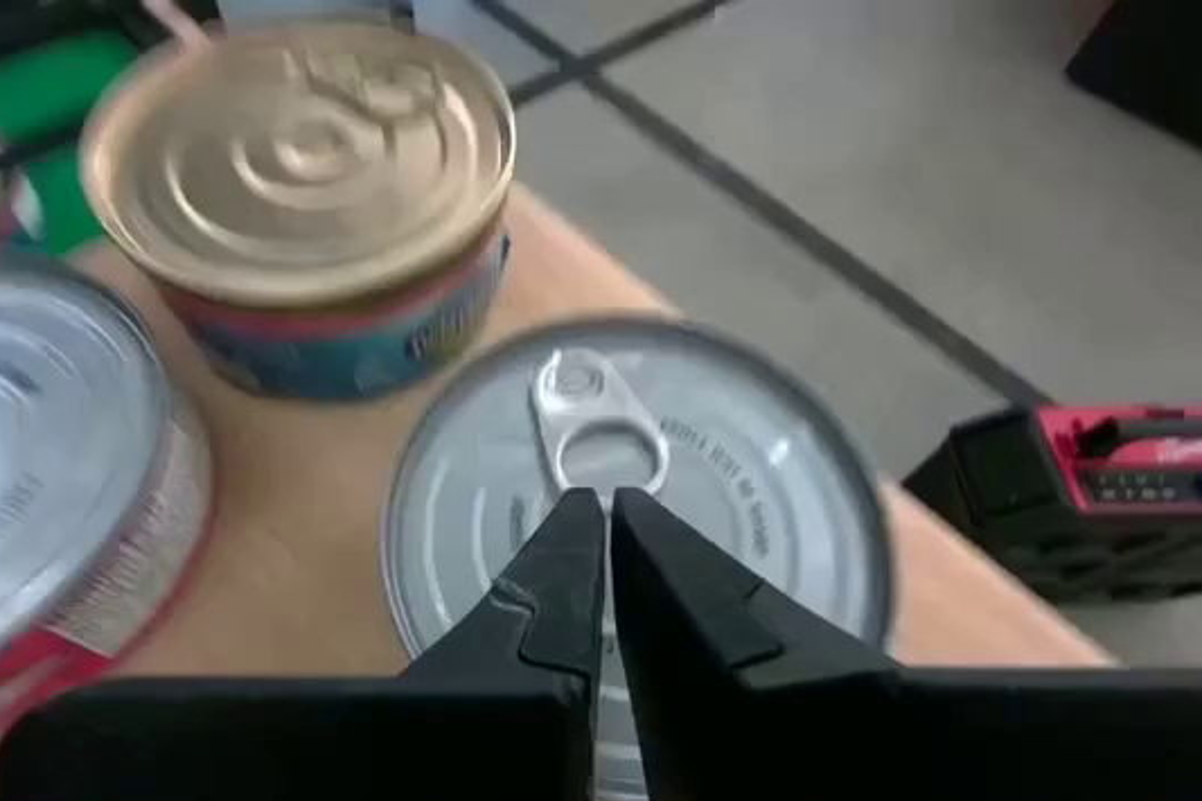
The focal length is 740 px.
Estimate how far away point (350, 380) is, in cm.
15.4
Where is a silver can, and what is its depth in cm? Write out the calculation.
Pixel: (716, 436)
Edge pixels: (394, 490), (872, 478)
Apparent size = sqrt((872 - 394)^2 + (490 - 478)^2) = 478 px
Physical size: about 8.2 cm
Depth = focal length * physical size / apparent size = 740 * 8.2 / 478 = 12.7 cm
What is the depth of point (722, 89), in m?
1.89
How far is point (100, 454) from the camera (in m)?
0.12
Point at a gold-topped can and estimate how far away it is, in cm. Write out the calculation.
Pixel: (298, 145)
Edge pixels: (93, 208), (501, 208)
Apparent size = 501 - 93 = 408 px
Physical size: about 7.6 cm
Depth = focal length * physical size / apparent size = 740 * 7.6 / 408 = 13.8 cm
